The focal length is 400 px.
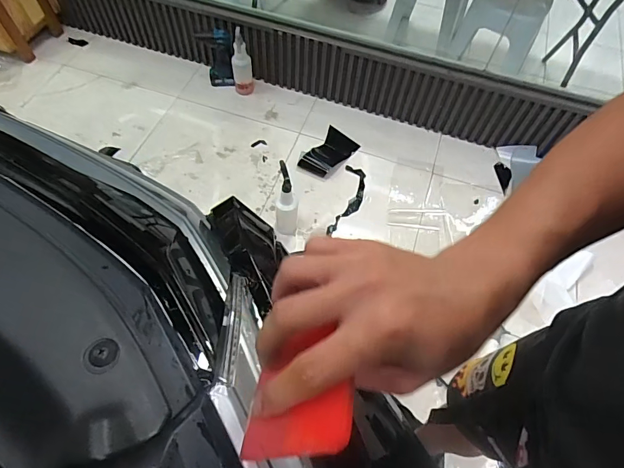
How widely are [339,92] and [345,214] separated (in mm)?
625

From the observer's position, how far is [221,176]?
5.485 feet

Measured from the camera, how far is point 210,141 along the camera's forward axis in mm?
1712

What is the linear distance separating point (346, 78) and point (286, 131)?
0.344 meters

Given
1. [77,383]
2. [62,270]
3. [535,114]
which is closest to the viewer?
[77,383]

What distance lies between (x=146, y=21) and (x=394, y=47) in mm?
1153

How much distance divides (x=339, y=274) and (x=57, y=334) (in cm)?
19.4

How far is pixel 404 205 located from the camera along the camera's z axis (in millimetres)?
1607

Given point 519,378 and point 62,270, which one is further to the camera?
point 519,378

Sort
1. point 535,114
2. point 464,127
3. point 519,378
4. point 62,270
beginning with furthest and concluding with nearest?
point 464,127 → point 535,114 → point 519,378 → point 62,270

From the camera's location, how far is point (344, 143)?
69.92 inches

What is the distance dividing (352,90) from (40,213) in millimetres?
1635

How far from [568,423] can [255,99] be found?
5.851 ft

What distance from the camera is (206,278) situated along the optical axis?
0.359 m

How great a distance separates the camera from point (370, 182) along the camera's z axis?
5.472 ft

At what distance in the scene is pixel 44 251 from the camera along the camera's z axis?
0.306m

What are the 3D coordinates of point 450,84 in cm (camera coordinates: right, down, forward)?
(53.4, -57.8, 154.5)

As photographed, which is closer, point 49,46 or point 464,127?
point 464,127

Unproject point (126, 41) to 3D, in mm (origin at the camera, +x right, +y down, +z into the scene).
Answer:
(-926, -959, 2000)

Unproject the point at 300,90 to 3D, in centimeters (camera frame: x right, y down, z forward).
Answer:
(-5.3, -69.3, 193.0)

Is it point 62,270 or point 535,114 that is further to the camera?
point 535,114

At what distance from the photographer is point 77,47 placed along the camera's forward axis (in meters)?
1.932

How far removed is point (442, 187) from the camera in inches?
64.46
